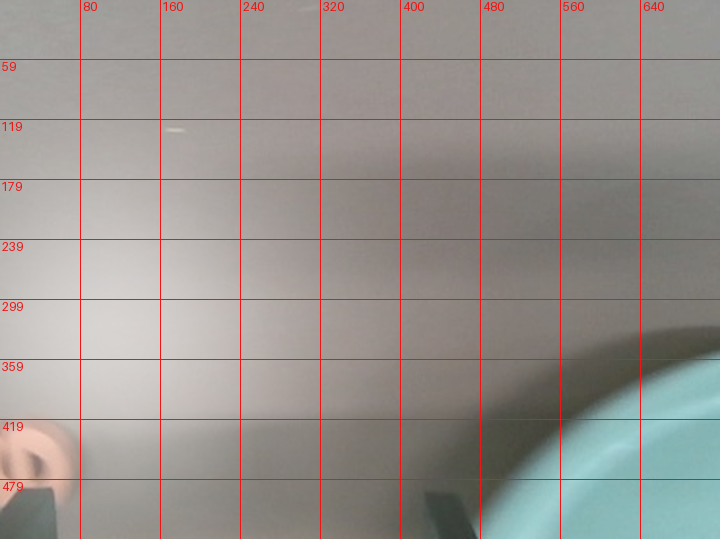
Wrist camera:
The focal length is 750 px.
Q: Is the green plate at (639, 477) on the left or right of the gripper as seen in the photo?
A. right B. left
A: A. right
